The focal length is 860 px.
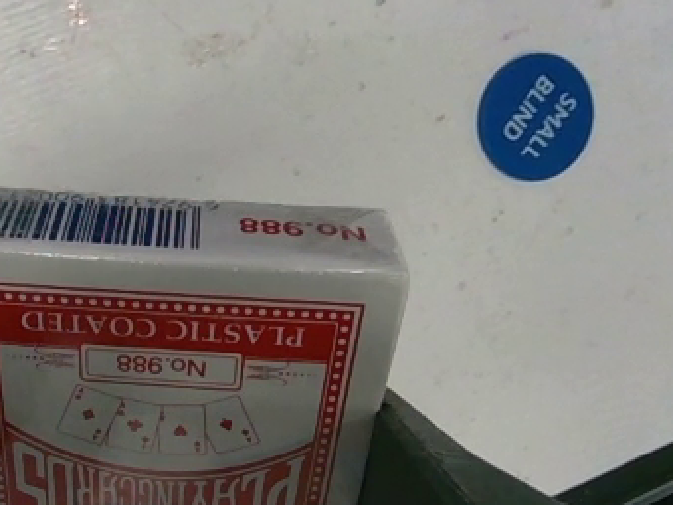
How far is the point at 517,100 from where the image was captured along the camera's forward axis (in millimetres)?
347

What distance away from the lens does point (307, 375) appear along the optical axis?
124mm

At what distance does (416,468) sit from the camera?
107 mm

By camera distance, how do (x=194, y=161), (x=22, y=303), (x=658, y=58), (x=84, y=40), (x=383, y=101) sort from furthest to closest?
(x=658, y=58), (x=383, y=101), (x=194, y=161), (x=84, y=40), (x=22, y=303)

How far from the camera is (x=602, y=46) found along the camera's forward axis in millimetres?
360

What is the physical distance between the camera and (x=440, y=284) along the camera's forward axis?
350 mm

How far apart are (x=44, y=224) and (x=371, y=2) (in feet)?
0.759

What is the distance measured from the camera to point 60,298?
4.42 inches

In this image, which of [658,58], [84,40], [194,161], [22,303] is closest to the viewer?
[22,303]

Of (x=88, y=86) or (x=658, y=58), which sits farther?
(x=658, y=58)

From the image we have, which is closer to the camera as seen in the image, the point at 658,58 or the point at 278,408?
the point at 278,408

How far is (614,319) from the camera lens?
384 millimetres

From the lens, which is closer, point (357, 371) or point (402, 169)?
point (357, 371)

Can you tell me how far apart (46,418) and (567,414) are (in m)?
0.299

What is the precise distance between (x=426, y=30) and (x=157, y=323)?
9.48 inches

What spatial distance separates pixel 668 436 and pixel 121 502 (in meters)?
0.329

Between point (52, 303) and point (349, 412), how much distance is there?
0.047 m

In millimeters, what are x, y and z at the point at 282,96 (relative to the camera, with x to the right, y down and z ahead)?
(-21, -56, 314)

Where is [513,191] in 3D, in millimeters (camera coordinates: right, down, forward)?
(68, -24, 356)

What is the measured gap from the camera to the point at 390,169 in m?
0.335

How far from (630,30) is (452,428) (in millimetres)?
173

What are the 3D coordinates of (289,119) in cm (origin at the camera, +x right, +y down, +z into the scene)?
(-1.8, -4.8, 31.7)

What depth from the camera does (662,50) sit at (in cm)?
37.1
